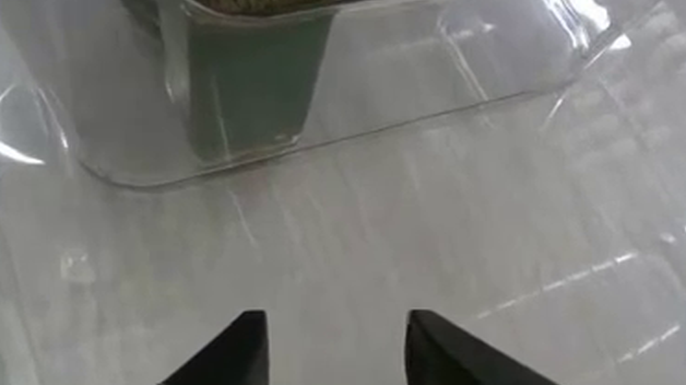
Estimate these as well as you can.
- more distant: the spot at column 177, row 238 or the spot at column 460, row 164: The spot at column 460, row 164
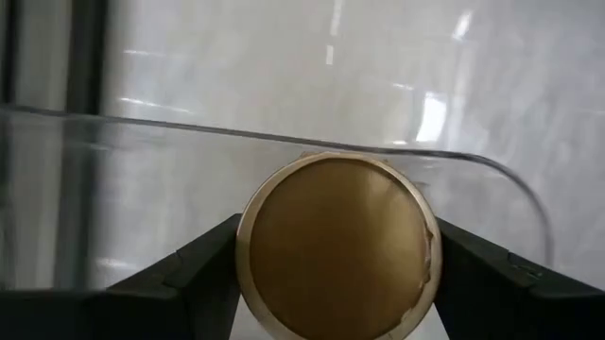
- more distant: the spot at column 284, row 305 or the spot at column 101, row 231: The spot at column 101, row 231
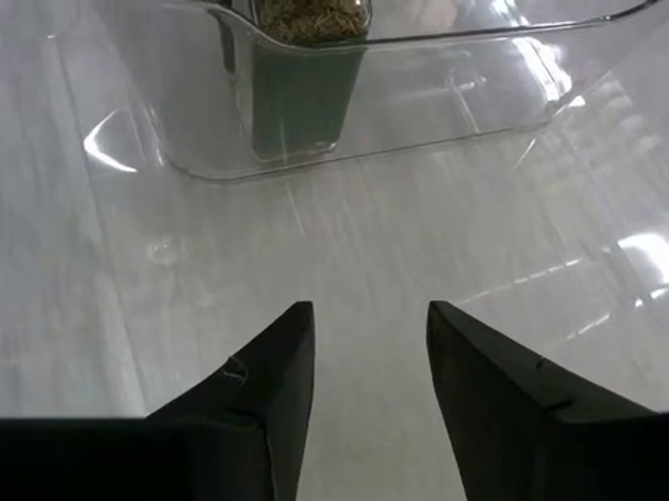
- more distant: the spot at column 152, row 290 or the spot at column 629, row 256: The spot at column 629, row 256
